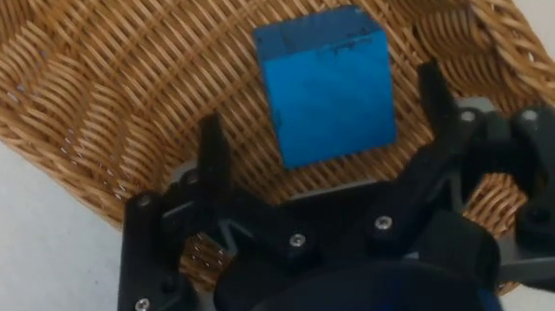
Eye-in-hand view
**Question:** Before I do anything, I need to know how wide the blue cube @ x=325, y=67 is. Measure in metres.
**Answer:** 0.049 m

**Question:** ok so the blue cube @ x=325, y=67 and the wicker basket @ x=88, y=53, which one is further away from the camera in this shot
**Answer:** The wicker basket

